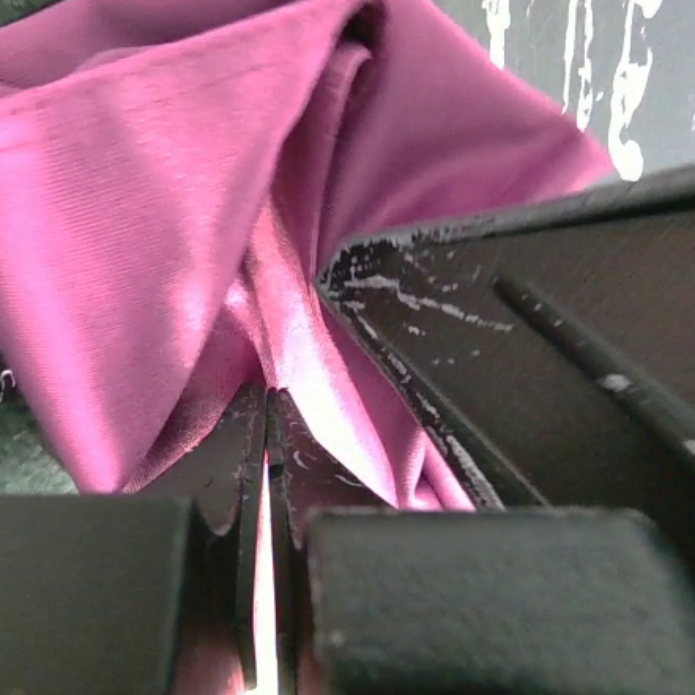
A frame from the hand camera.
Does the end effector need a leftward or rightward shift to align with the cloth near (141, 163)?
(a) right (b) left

b

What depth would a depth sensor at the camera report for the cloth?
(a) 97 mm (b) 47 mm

a

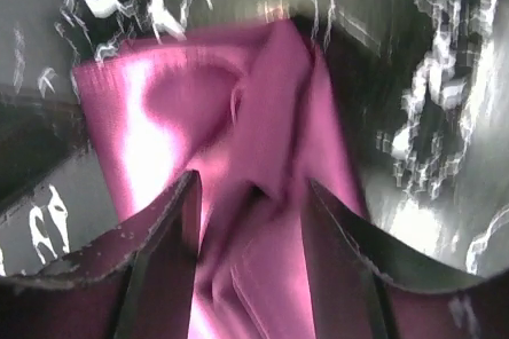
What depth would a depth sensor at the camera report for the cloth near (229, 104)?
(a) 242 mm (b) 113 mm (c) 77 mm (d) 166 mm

d

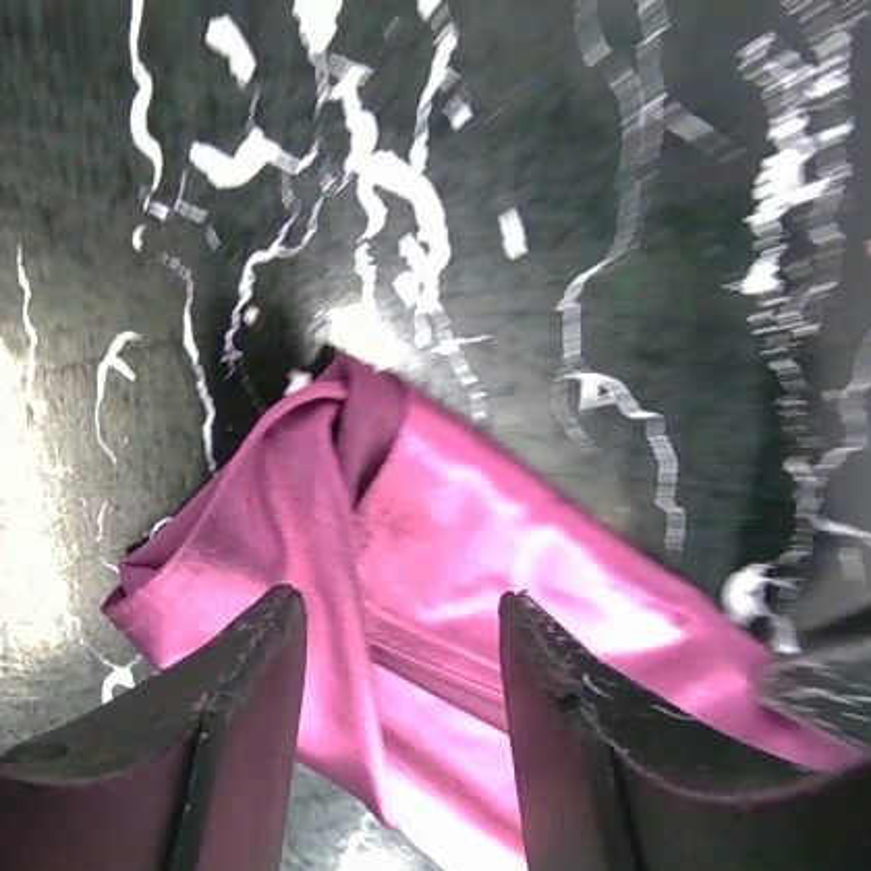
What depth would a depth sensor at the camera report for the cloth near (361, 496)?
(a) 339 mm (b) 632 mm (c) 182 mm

c

